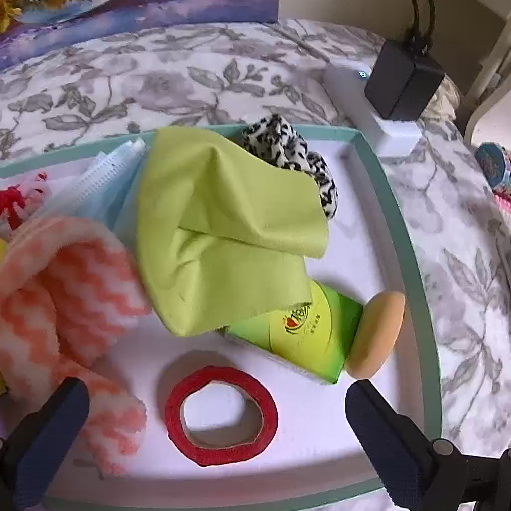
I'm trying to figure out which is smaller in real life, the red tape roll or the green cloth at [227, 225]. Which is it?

the red tape roll

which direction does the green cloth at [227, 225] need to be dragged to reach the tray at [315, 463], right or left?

right

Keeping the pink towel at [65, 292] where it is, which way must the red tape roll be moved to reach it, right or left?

left

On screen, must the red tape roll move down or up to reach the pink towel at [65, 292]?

up

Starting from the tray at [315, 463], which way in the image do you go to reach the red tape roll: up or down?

up

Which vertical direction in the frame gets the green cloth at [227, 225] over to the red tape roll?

down

